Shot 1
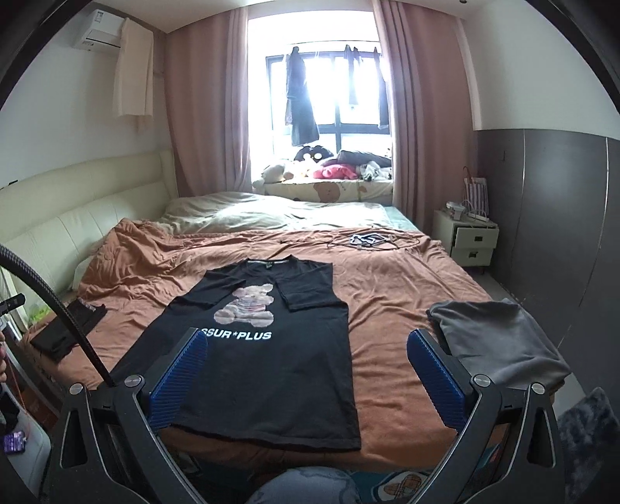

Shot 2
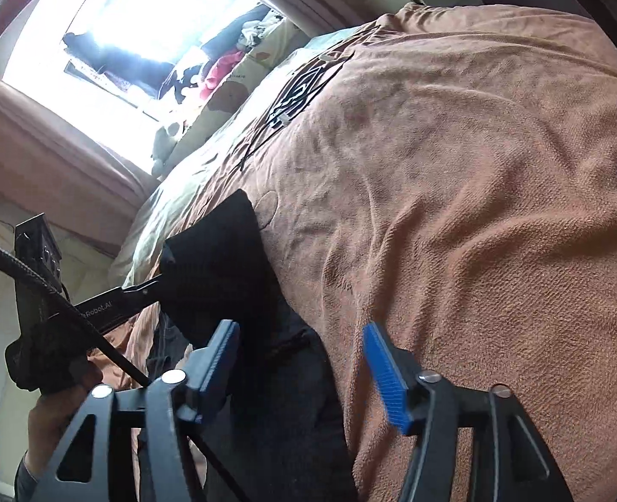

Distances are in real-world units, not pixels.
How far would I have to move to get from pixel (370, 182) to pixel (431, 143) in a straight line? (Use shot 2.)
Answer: 0.059 m.
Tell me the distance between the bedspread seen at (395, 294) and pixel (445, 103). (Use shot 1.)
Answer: 1.758 m.
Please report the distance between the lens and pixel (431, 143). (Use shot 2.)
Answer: 0.176 m.
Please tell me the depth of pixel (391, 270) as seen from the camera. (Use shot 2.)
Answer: 0.162 m.
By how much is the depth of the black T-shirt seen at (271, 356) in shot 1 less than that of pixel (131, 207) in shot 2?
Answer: 0.782 m.
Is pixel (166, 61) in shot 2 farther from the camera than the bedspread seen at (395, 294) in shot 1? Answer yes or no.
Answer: Yes.
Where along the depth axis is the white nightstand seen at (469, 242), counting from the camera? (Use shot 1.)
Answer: 1.495 m.
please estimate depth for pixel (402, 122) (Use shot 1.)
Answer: 1.459 m.
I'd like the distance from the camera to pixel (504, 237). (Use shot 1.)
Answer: 1.443 m.
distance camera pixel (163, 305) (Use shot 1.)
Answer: 0.542 m.
